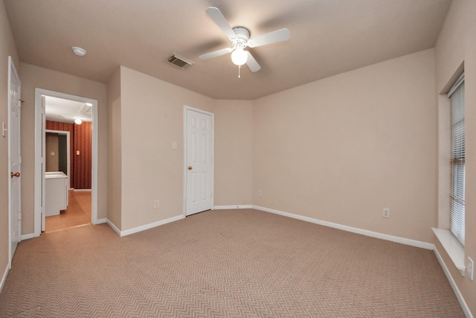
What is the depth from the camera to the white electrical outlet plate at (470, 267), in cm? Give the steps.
Opposite edges: (470, 257), (469, 279)
True size across the view ≈ 15.2 cm
Size in the image = √((470 − 469)² + (279 − 257)²) = 22 px
Focal length ≈ 200 px
Depth = focal length × true size / size in the image = 200 × 15.2 / 22 = 138.2 cm
